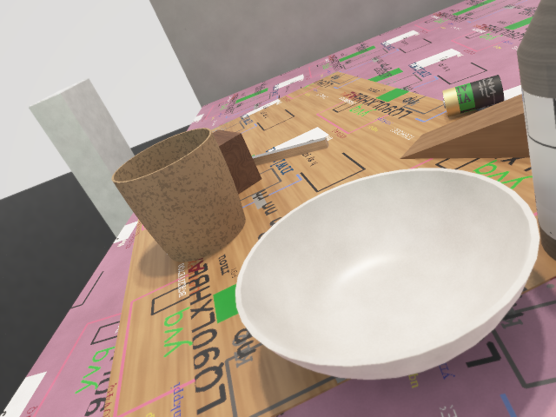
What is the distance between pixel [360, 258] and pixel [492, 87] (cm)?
23
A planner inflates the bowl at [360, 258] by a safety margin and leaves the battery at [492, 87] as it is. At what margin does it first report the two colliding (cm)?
18
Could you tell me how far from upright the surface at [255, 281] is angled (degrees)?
22
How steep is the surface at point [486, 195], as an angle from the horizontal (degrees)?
70
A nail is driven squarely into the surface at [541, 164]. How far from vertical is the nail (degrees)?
90
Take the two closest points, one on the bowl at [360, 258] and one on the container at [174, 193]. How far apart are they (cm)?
10
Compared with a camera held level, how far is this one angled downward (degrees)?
26
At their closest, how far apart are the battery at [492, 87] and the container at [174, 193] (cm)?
21
